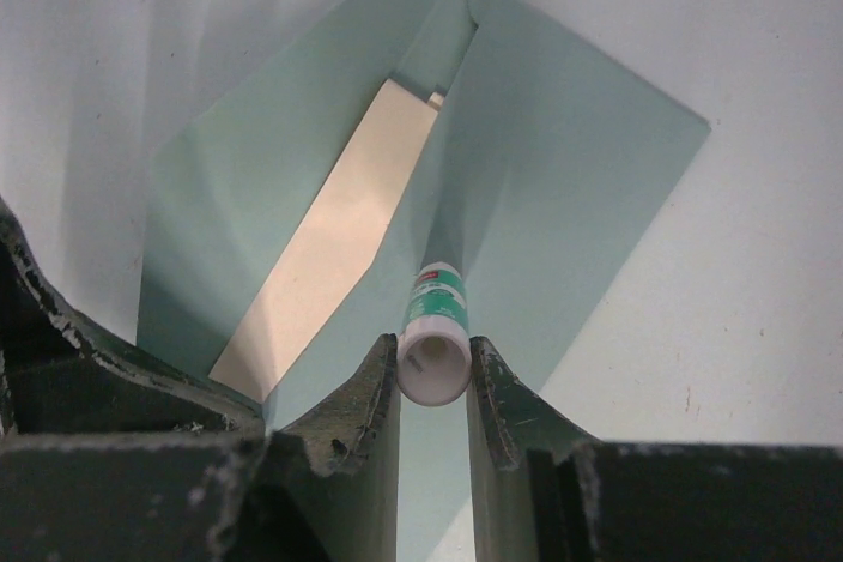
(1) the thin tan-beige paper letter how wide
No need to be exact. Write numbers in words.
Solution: three centimetres
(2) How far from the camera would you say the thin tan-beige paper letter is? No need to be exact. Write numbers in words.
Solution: nineteen centimetres
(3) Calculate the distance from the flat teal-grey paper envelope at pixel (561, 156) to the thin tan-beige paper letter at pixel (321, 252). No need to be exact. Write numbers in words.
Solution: nine centimetres
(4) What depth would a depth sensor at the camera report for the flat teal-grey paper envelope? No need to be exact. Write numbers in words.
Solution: nineteen centimetres
